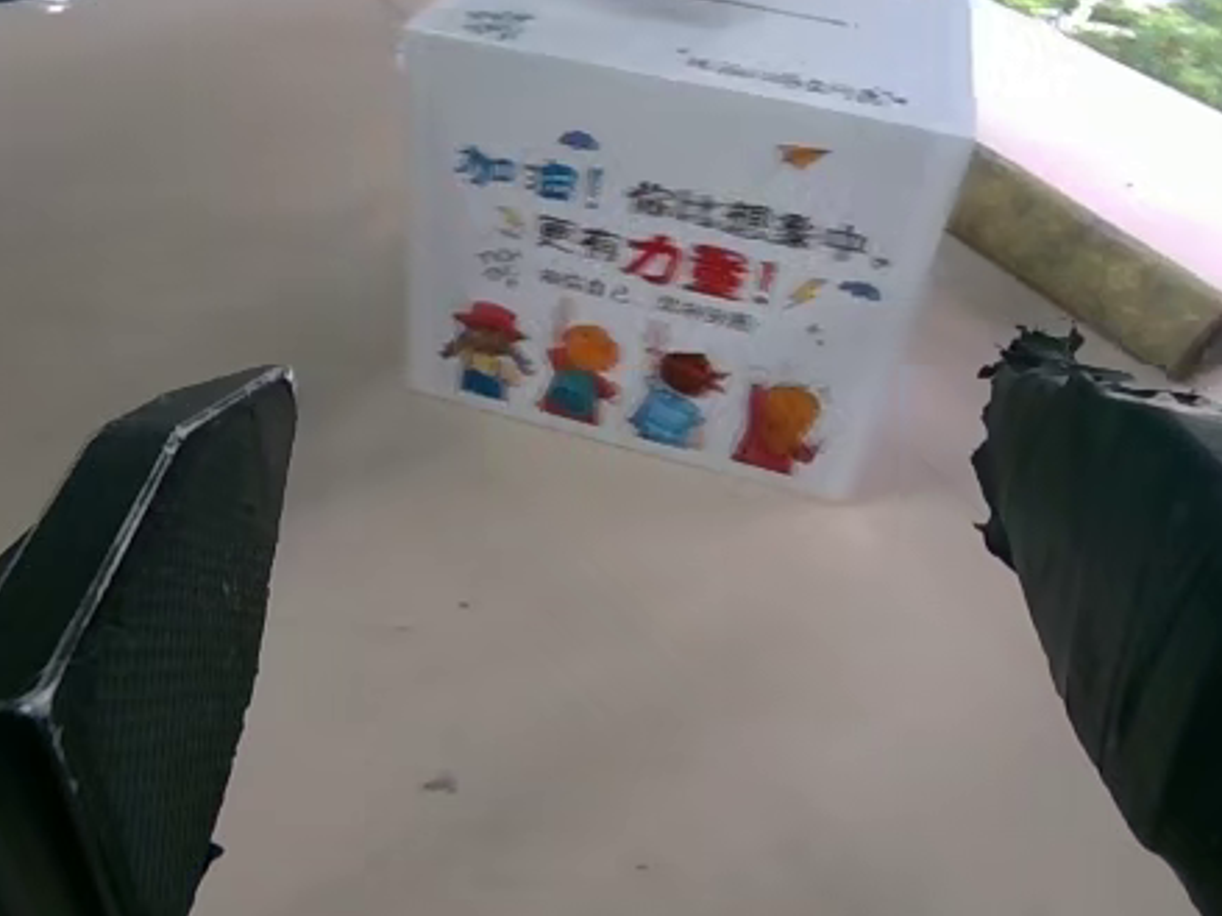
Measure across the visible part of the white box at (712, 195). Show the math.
True span ≈ 16.0 cm
Edge pixels: (412, 122), (934, 249)
Span in pixels = √((934 − 412)² + (249 − 122)²) = 537 px
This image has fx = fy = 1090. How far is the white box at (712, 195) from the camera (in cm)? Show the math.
Depth = focal length × true span / span in pixels = 1090 × 16.0 / 537 = 32.5 cm
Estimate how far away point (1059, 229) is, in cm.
43.5
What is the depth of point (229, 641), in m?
0.083
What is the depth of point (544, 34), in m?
0.325
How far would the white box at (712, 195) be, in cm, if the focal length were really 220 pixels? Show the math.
Depth = focal length × true span / span in pixels = 220 × 16.0 / 537 = 6.6 cm
